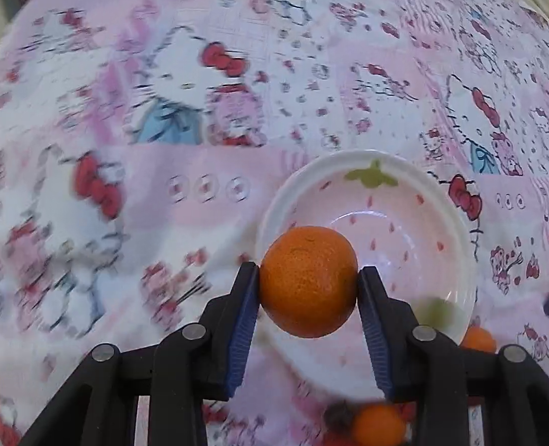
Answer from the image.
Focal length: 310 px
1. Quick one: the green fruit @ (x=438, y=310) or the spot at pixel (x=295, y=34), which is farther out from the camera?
spot at pixel (x=295, y=34)
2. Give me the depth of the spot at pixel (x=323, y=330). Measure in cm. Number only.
10.8
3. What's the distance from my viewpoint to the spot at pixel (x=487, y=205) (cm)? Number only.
27.2
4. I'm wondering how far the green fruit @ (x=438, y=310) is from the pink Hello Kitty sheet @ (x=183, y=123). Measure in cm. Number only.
26.0
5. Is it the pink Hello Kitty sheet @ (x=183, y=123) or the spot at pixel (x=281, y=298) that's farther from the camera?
pink Hello Kitty sheet @ (x=183, y=123)
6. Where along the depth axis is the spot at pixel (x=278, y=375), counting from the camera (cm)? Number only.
19.8
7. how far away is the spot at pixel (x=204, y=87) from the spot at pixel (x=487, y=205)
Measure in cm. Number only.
29.9
